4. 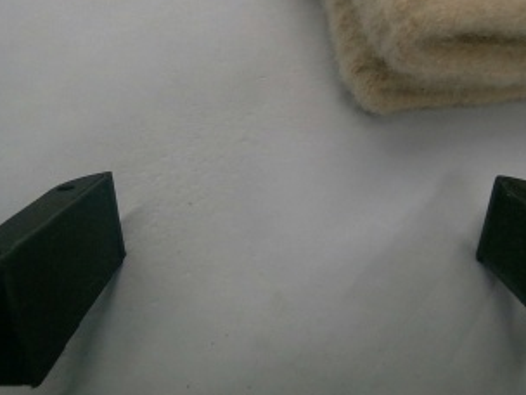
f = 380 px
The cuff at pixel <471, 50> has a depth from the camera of 86 millimeters.
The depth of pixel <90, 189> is 78 millimeters.
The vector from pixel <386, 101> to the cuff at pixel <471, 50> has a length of 24 millimeters.
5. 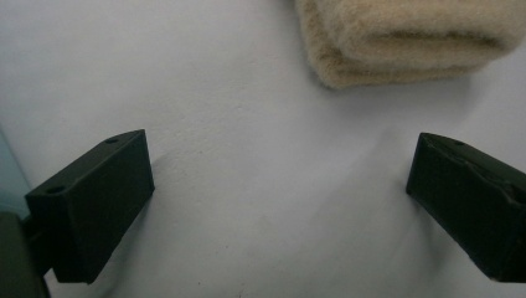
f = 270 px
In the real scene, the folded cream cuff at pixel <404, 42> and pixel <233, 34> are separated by 74 millimeters, point to point.
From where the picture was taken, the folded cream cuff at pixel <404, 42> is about 88 millimeters away.
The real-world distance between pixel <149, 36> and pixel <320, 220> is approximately 110 millimeters.
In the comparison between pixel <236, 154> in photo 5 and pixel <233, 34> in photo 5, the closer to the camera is pixel <236, 154> in photo 5.
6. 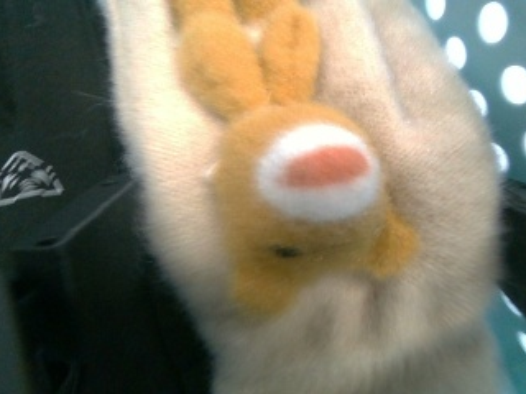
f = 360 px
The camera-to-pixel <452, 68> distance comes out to 81 millimeters.
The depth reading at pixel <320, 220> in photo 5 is 93 millimeters.
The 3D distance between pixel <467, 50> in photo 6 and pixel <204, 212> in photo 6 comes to 69 millimeters.
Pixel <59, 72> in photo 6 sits 105 millimeters from the camera.
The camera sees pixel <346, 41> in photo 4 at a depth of 104 millimeters.
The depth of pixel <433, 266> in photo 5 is 87 millimeters.
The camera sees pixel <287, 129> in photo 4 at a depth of 112 millimeters.
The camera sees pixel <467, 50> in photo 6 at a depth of 78 millimeters.
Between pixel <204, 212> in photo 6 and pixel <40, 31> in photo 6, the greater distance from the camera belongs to pixel <40, 31> in photo 6.
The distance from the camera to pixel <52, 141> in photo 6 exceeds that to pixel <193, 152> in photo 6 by 25 millimeters.
